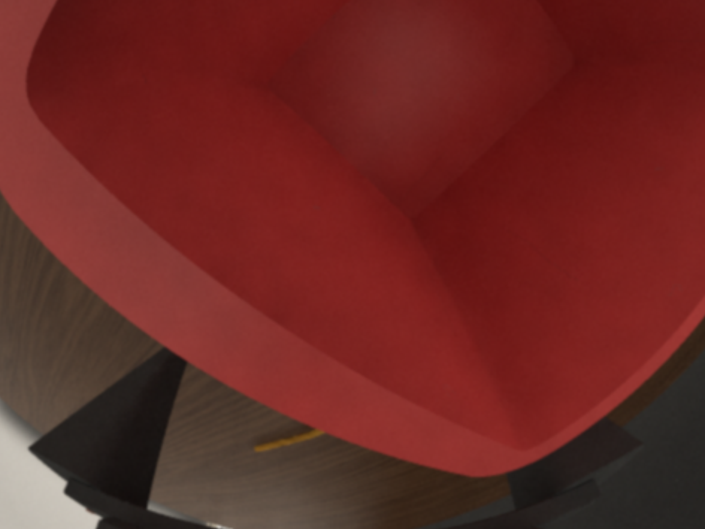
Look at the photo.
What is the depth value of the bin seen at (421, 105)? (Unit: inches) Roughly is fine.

3 inches.

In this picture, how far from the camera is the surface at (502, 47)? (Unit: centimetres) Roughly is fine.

7 centimetres.

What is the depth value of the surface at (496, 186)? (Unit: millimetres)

77 millimetres.

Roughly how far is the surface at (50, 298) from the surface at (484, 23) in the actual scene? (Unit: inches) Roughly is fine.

9 inches.

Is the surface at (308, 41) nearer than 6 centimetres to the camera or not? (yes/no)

No.

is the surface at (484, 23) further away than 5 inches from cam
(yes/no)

No.

